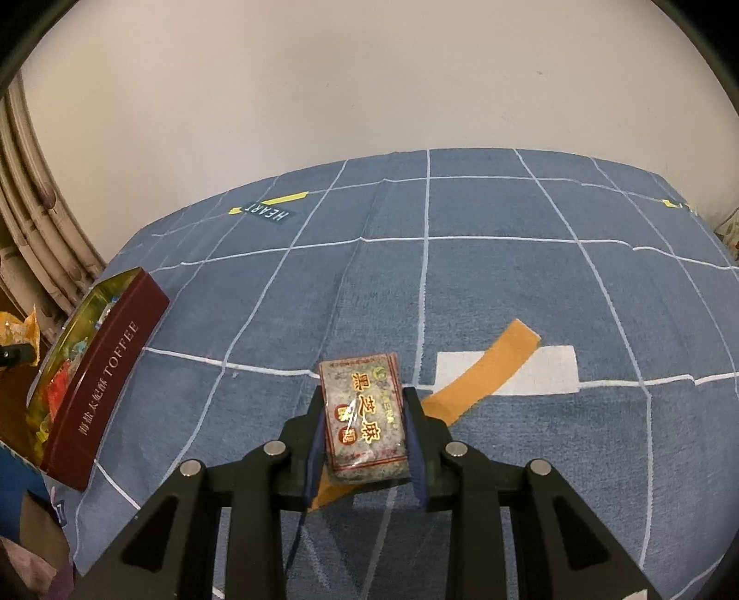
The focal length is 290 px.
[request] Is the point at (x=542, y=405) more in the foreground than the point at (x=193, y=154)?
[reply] yes
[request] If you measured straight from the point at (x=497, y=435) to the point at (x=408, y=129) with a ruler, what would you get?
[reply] Estimated: 0.427 meters.
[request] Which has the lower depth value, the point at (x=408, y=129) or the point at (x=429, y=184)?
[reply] That's the point at (x=429, y=184).
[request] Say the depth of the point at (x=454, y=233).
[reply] That's 0.215 meters.
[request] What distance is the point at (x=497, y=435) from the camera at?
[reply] Roughly 0.112 meters from the viewpoint.
